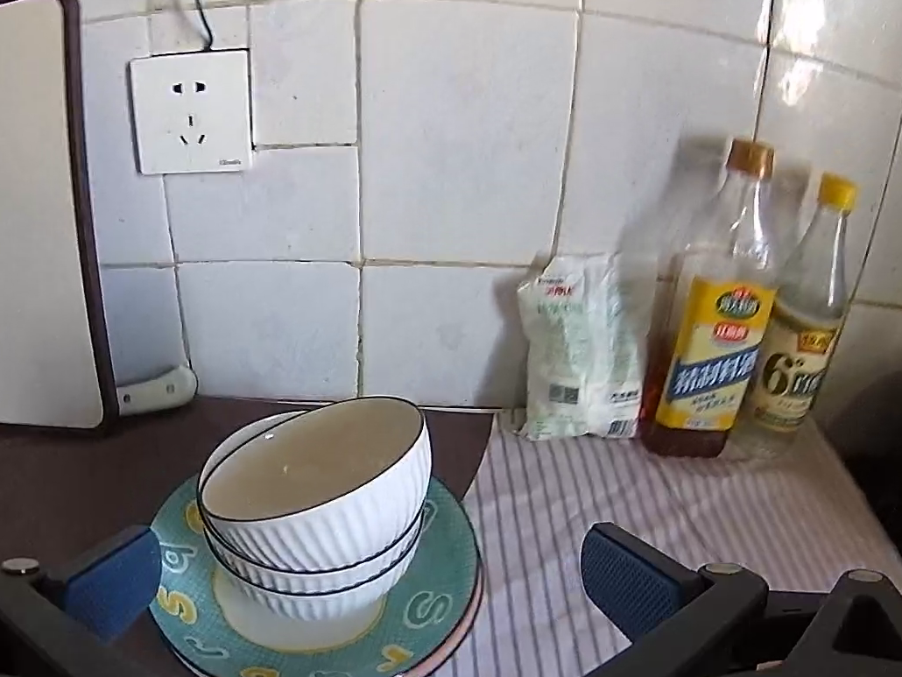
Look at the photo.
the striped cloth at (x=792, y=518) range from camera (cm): 43.9
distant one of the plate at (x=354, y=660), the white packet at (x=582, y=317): white packet
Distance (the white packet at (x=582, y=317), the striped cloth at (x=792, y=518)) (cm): 24.5
